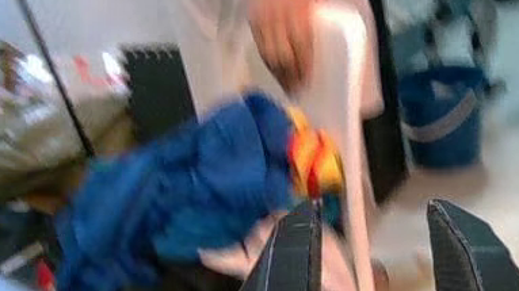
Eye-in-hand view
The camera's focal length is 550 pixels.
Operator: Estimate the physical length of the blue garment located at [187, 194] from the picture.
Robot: 9 inches
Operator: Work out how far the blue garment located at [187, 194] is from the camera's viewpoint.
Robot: 20 inches
